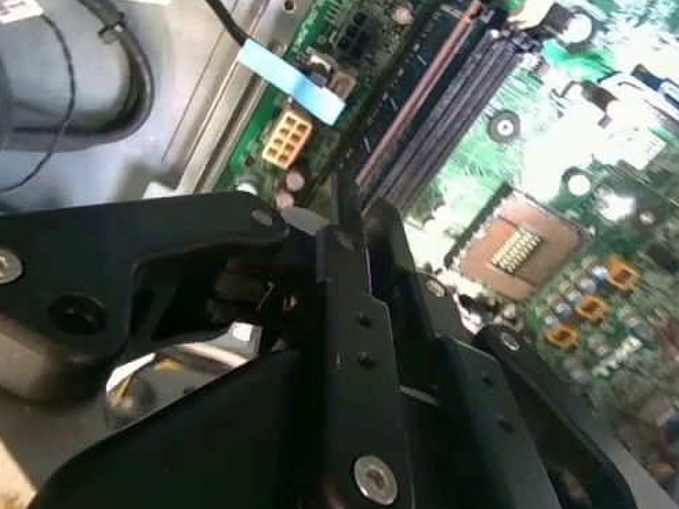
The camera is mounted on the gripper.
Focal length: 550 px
[INFO] the surface at x=661, y=195/the surface at x=61, y=242 closer to camera: the surface at x=61, y=242
[INFO] the surface at x=104, y=297 depth from viewpoint: 7.2 centimetres
[INFO] viewer distance to the surface at x=595, y=15: 17.4 centimetres
[INFO] depth order the surface at x=458, y=211 vs the surface at x=552, y=432 - farther: the surface at x=458, y=211
[INFO] the surface at x=46, y=6 z-depth: 17.5 centimetres
[INFO] dist the surface at x=595, y=15 to the surface at x=552, y=432: 14.1 centimetres
[INFO] 3D distance between the surface at x=458, y=211 and the surface at x=661, y=195: 8.0 centimetres
